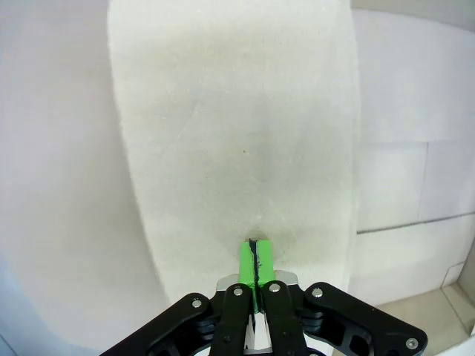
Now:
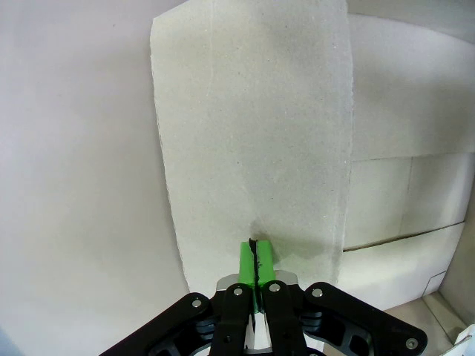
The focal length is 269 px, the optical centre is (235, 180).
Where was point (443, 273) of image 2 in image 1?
[461, 263]
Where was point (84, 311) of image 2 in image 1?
[114, 287]
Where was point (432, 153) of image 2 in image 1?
[446, 140]
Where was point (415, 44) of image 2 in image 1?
[426, 35]
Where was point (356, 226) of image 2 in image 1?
[374, 208]
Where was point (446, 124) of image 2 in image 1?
[459, 112]
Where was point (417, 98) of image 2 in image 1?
[429, 86]
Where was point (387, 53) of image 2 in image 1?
[398, 44]
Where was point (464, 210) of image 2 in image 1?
out of view
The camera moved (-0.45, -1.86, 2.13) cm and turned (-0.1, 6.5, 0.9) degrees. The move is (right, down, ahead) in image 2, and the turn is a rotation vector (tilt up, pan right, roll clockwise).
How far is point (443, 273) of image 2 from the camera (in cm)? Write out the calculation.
Match in image 1: (461, 263)
Lens distortion: too large to triangulate
Depth by eye ≈ 29.0 cm
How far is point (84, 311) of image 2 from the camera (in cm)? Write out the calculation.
Match in image 1: (114, 287)
Lens distortion: too large to triangulate
Depth by eye ≈ 25.7 cm
